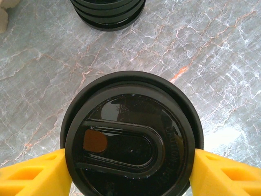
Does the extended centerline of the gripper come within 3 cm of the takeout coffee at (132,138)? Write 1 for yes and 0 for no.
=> 1
